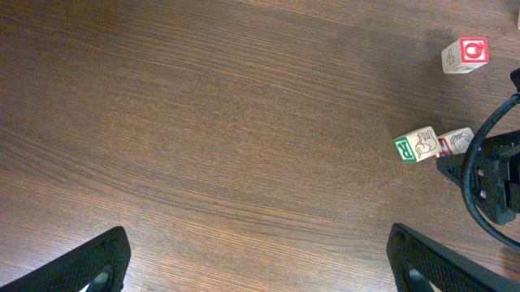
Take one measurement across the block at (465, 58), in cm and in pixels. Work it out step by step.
True size ≈ 4.1 cm
Edge pixels: (465, 37), (465, 73)
Apparent size = 73 - 37 = 36 px
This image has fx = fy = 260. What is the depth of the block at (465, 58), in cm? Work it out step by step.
Depth = focal length * true size / apparent size = 260 * 4.1 / 36 = 29.6 cm
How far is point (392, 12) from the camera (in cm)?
33.2
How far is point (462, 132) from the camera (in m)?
0.288
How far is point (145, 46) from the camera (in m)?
0.331
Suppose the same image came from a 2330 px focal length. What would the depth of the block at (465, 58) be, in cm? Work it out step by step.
Depth = focal length * true size / apparent size = 2330 * 4.1 / 36 = 265.4 cm
